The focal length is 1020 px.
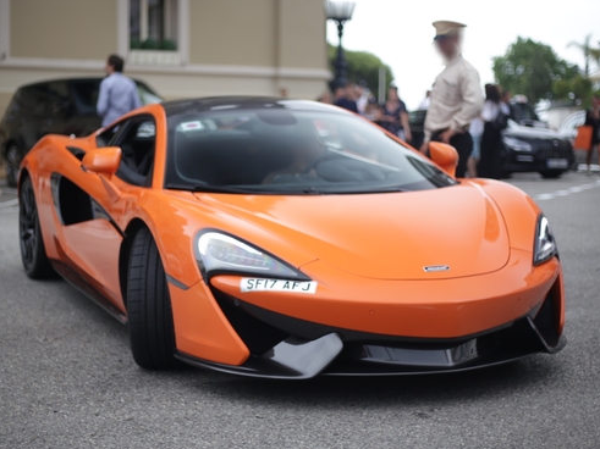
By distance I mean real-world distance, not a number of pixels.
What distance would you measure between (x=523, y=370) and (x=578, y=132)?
57.7ft

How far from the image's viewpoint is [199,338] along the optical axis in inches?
152

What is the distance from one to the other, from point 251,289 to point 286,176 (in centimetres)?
116

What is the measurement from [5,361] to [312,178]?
161 centimetres

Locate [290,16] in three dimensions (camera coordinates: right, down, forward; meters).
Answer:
(-0.20, -4.30, 21.07)

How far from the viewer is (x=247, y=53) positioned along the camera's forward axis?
2093 centimetres

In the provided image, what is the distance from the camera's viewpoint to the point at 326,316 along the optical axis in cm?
362

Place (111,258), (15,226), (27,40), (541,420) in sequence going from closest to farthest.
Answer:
(541,420) → (111,258) → (15,226) → (27,40)

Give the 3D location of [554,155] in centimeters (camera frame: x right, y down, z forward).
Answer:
(457, -124, 1849)

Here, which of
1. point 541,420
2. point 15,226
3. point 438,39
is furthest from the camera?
point 15,226

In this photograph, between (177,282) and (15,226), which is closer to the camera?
(177,282)

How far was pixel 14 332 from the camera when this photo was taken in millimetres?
5078

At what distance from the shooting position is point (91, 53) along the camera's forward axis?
19701 mm

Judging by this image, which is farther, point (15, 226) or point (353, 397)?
point (15, 226)

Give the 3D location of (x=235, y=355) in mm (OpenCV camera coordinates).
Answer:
(-237, 481, 3731)

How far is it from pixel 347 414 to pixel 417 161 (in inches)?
71.2

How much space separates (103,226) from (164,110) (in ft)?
2.41

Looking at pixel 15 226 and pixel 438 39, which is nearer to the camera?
pixel 438 39

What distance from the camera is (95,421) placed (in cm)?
359

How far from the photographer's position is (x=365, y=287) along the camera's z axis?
3.67m

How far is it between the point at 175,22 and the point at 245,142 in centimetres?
1626

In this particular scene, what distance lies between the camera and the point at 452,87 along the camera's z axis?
7605mm

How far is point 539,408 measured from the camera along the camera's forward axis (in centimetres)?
372
